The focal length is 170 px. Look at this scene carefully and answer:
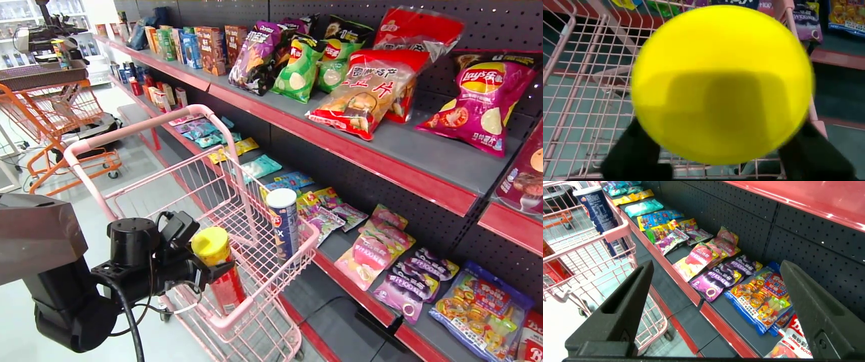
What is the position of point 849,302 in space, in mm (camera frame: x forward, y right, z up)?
(472, 410, -87)

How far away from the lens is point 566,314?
1122 millimetres

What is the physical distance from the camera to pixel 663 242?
0.747 metres

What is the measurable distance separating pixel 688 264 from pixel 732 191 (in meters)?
0.325

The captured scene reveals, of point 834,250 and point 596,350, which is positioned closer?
point 596,350

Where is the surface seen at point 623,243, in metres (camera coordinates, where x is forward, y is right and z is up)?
(0.503, -0.248, 0.086)

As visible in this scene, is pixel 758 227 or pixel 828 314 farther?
pixel 758 227

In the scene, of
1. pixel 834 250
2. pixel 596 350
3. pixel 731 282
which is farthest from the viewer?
pixel 731 282

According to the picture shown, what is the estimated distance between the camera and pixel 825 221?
0.428 m

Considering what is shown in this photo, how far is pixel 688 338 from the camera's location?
0.888 m

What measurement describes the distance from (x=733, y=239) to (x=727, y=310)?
1.212 ft

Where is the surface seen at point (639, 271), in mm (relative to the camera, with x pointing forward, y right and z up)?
(115, -45, 0)

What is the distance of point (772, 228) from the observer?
565 millimetres

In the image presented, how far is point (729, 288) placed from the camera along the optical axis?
1.845 ft

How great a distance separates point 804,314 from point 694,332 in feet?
2.846

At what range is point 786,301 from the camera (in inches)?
19.36

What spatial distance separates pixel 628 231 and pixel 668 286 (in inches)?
26.23

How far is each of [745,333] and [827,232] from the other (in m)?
0.347

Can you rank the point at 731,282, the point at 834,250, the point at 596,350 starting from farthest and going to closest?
the point at 731,282 → the point at 834,250 → the point at 596,350

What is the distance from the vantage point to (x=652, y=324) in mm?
1014

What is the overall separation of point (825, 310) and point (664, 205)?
115.5cm

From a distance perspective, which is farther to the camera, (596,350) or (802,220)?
(802,220)

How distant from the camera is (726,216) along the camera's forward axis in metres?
0.724
